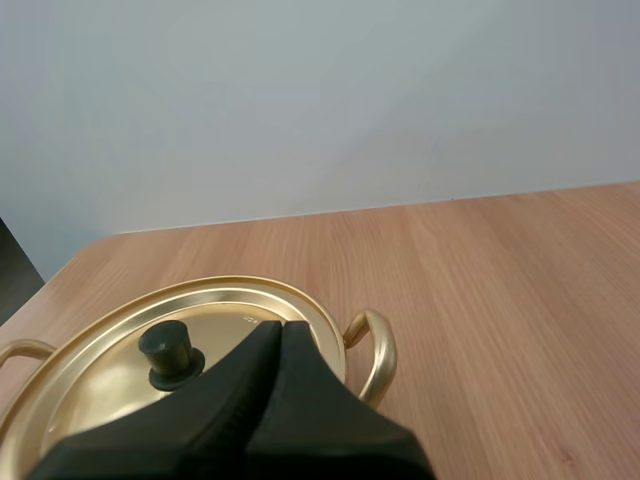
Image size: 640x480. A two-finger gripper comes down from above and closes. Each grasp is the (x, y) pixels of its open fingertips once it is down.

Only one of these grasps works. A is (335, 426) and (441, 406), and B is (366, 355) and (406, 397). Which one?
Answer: A

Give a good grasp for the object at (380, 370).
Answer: [[353, 380], [416, 370]]

